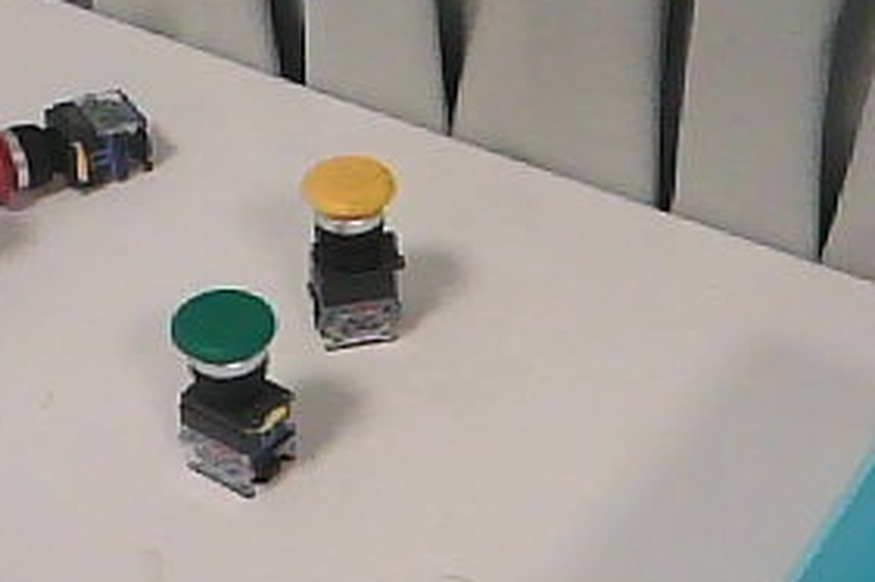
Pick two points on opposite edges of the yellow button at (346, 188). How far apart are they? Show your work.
Real span ≈ 3.7 cm
Edge pixels: (303, 188), (393, 188)
Apparent span = 393 − 303 = 90 px
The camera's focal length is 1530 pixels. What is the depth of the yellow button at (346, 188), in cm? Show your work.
Depth = focal length × real span ÷ apparent span = 1530 × 3.7 ÷ 90 = 62.9 cm
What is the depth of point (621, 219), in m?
0.738
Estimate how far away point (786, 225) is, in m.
0.719
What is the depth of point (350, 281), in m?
0.647
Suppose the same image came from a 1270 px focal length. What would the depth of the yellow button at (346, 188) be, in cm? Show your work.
Depth = focal length × real span ÷ apparent span = 1270 × 3.7 ÷ 90 = 52.2 cm
